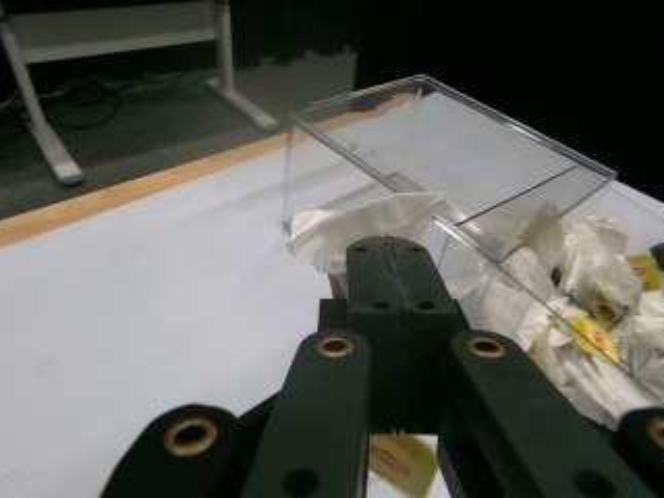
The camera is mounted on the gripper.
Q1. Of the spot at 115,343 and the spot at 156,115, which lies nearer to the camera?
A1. The spot at 115,343

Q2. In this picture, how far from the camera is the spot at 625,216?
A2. 31.7 centimeters

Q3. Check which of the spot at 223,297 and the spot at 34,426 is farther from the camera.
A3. The spot at 223,297

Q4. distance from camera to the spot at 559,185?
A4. 31.0 centimeters

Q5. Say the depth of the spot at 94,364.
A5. 29.1 centimeters

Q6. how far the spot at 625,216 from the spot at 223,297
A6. 30.0 centimeters

